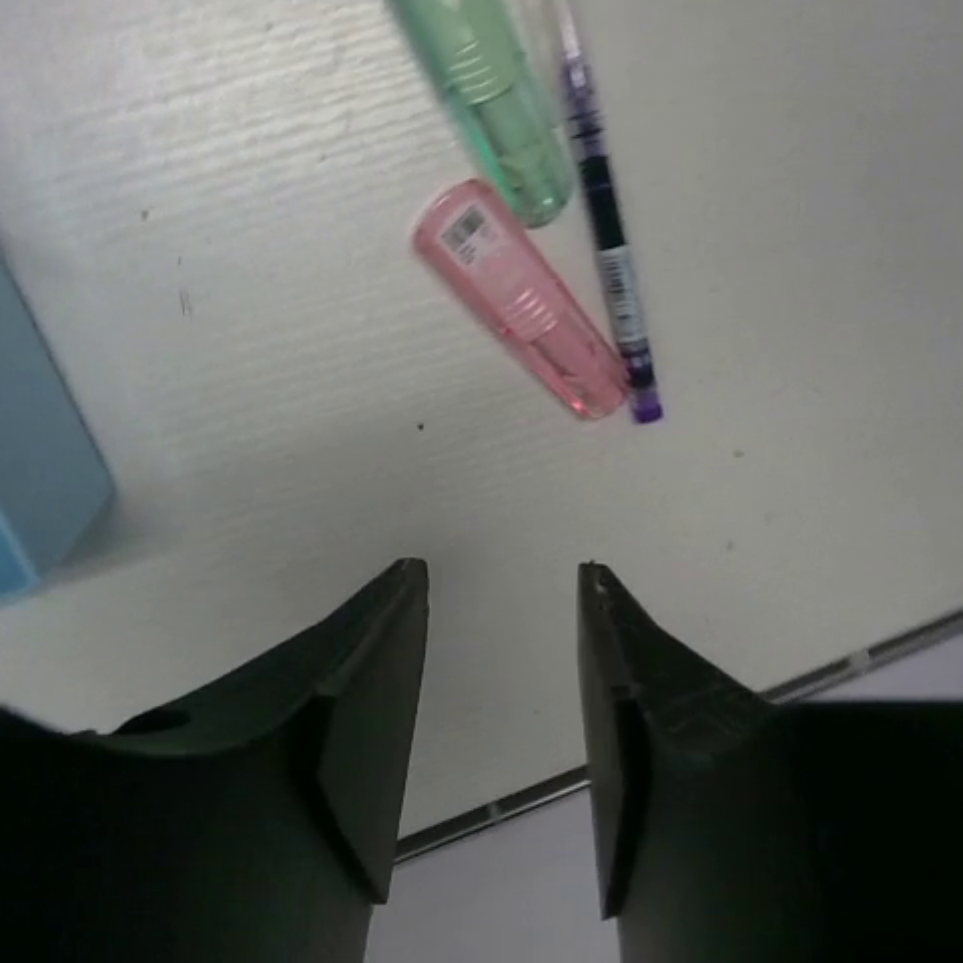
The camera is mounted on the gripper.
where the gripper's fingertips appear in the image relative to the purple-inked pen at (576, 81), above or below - below
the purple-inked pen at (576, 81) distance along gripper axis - 16 cm
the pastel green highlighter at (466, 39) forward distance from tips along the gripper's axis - 15 cm
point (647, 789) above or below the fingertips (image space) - below
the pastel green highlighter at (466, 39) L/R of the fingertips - left
